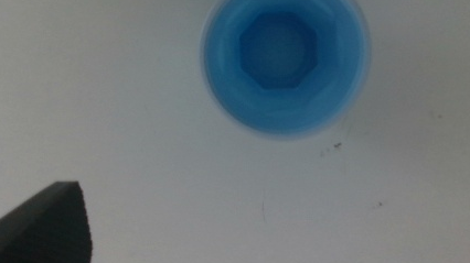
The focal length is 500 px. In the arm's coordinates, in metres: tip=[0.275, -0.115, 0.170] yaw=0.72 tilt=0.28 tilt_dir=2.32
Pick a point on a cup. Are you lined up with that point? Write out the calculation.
Cup: pixel (285, 57)
Going straight down, the gripper lands at: (273, 110)
Offset right in the picture ~ 0.007 m
Offset up in the picture ~ 0.030 m
Picture right, in the arm's axes = (cos(yaw), sin(yaw)) = (cos(0.72), sin(0.72)) = (0.752, 0.659)
Picture up, in the arm's axes = (-sin(yaw), cos(yaw)) = (-0.659, 0.752)
Move = offset right * picture right + offset up * picture up = 0.007 * (0.752, 0.659) + 0.030 * (-0.659, 0.752) = (-0.015, 0.027) m
New position = tip + move = (0.275, -0.115) + (-0.015, 0.027) = (0.260, -0.088) m
Length of the move = sqrt((-0.015)**2 + 0.027**2) = 0.031 m
Lined up (within 0.02 m)? 0.031 >= 0.02, so no
